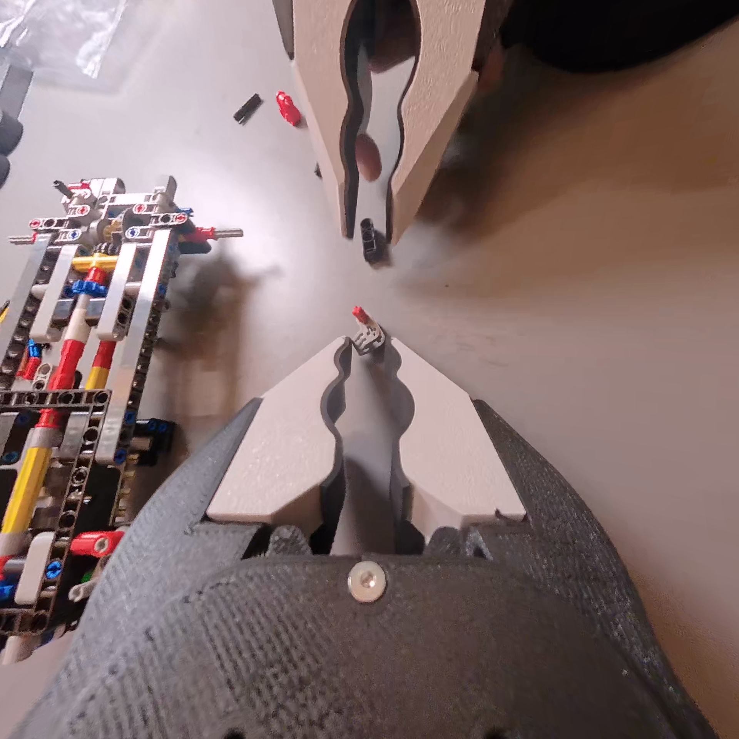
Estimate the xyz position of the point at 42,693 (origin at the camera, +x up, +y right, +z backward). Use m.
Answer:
(-0.165, -0.167, -0.158)

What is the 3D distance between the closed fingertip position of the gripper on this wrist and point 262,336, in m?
0.07

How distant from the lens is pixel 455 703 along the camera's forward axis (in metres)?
0.04

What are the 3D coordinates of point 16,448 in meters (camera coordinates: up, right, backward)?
(-0.034, -0.151, -0.133)

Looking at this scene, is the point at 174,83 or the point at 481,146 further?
the point at 174,83

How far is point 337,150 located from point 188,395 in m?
0.15

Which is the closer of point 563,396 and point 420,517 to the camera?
point 420,517

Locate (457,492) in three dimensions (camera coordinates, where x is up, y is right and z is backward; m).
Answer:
(-0.027, 0.019, -0.068)

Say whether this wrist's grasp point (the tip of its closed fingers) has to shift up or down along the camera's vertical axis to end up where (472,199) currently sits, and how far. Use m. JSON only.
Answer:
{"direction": "up", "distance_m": 0.076}

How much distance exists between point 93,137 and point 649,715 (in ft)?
1.40

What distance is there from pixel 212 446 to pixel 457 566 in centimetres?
6.2

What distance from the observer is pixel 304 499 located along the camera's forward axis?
6.7 cm

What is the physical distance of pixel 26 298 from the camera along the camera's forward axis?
0.15 meters

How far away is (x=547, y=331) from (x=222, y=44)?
335 mm

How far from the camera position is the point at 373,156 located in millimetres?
161

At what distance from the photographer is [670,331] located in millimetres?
128

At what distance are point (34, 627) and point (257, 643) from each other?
13.1 cm

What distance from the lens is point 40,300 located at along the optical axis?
0.16 meters

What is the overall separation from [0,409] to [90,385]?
0.03m

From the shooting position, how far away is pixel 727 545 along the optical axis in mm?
108

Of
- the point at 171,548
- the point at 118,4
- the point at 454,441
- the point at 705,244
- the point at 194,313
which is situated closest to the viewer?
the point at 171,548

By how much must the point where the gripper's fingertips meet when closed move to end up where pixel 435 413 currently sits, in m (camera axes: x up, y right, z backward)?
(-0.027, 0.019, 0.063)

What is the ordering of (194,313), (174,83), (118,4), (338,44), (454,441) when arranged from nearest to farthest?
(454,441)
(338,44)
(194,313)
(174,83)
(118,4)

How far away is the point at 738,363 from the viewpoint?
119 mm

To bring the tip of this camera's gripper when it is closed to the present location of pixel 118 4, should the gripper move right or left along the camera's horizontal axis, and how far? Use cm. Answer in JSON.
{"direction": "left", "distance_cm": 22.2}

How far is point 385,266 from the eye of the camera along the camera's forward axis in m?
0.17

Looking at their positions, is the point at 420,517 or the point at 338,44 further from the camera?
the point at 338,44
